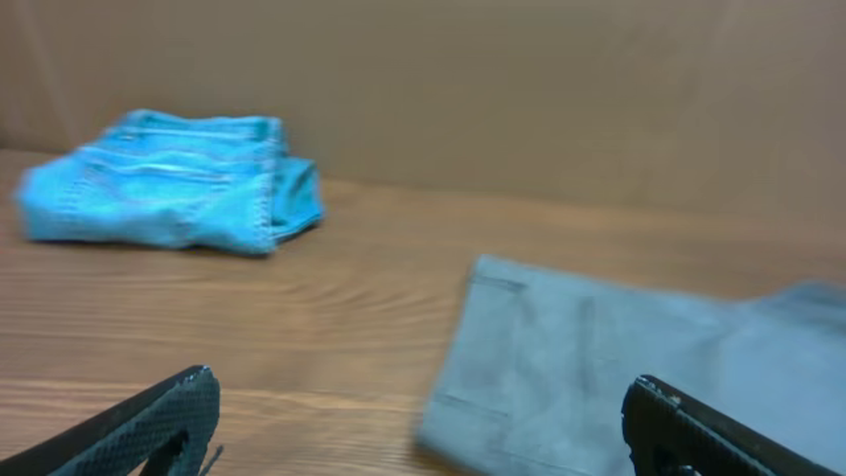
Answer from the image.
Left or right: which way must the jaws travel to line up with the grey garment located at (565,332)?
right
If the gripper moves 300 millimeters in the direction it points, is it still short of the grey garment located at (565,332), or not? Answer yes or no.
no
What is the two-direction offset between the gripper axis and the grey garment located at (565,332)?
right 118 millimeters, down 155 millimeters
